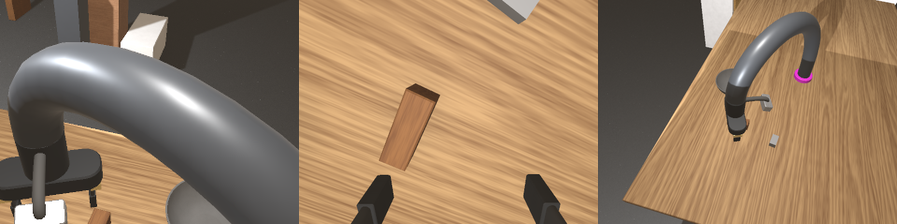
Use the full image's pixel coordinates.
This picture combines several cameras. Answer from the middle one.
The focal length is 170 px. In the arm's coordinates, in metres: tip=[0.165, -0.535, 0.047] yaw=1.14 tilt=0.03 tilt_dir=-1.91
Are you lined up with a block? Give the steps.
Block: pixel (408, 125)
Spot straight below the gripper: (459, 140)
Gap right in the image ≈ -0.049 m
Gap up in the image ≈ 0.034 m
Image right, in the arm's axes = (cos(yaw), sin(yaw)) = (cos(1.14), sin(1.14)) = (0.418, 0.909)
Image up, in the arm's axes = (-sin(yaw), cos(yaw)) = (-0.909, 0.418)
Move = gap right × image right + gap up × image up = -0.049 × (0.418, 0.909) + 0.034 × (-0.909, 0.418) = (-0.051, -0.030) m
New position = tip + move = (0.165, -0.535) + (-0.051, -0.030) = (0.114, -0.565) m
Distance to move = √((-0.051)² + (-0.030)²) = 0.059 m
Lined up (within 0.02 m)? 0.059 ≥ 0.02, so no
